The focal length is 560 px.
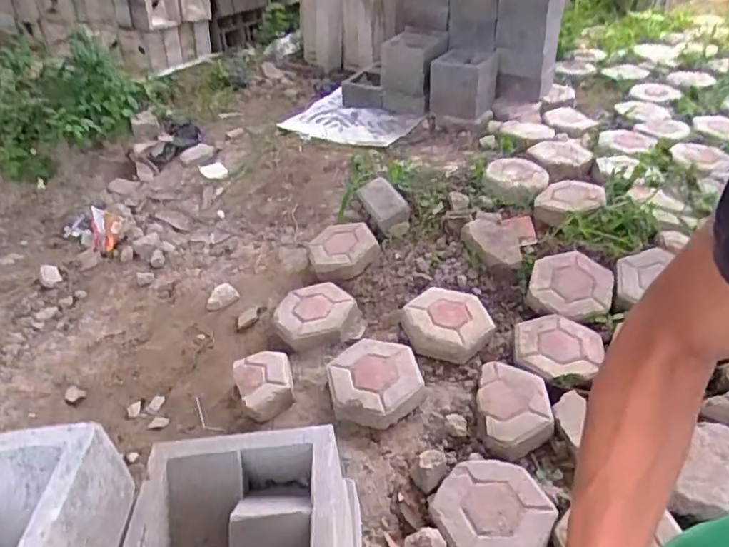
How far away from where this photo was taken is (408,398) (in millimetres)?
1164

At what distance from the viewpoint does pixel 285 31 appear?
2.693 meters

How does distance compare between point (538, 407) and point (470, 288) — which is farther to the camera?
point (470, 288)

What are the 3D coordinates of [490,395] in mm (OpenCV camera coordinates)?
(259, 251, 1155)

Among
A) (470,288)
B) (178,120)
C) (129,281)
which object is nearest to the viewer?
(470,288)

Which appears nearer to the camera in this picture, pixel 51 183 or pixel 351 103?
pixel 51 183

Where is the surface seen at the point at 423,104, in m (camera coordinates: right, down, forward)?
(0.243, -0.693, 2.299)

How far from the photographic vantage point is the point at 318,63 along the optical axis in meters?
2.420

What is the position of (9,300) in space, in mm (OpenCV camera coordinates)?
(-986, 74, 1556)

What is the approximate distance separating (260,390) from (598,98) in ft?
6.349

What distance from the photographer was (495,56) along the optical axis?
84.61 inches

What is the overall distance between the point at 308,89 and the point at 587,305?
1560 millimetres

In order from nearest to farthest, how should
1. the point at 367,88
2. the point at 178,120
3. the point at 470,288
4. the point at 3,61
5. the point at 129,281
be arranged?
the point at 470,288, the point at 129,281, the point at 3,61, the point at 178,120, the point at 367,88

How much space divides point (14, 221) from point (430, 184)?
1311 mm

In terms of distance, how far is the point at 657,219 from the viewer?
58.83 inches

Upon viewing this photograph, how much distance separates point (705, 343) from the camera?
13.87 inches

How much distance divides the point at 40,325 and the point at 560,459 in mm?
1320

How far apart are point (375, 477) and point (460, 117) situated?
4.858 ft

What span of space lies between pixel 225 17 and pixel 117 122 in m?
0.779

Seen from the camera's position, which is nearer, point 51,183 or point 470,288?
point 470,288

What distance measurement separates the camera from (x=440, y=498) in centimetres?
101.4

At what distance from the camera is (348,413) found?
1.155 metres

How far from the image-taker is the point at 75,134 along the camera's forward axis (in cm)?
178.9
